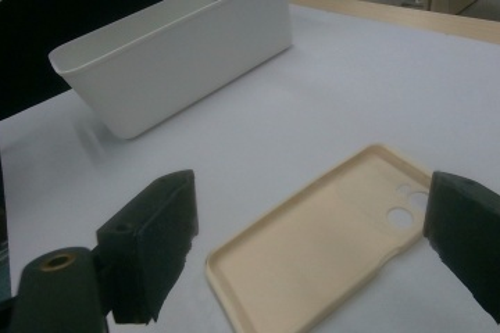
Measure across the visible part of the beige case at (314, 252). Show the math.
Physical size ≈ 17.0 cm
Endpoints: (226, 314), (428, 173)
Size in the image = √((428 − 226)² + (314 − 173)²) = 246 px
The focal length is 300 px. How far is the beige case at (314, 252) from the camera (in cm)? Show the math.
Depth = focal length × physical size ÷ size in the image = 300 × 17.0 ÷ 246 = 20.7 cm
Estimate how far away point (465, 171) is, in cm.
22.5
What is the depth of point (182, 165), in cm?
29.8
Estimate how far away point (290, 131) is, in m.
0.299
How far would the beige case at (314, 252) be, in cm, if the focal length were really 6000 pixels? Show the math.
Depth = focal length × physical size ÷ size in the image = 6000 × 17.0 ÷ 246 = 414.6 cm
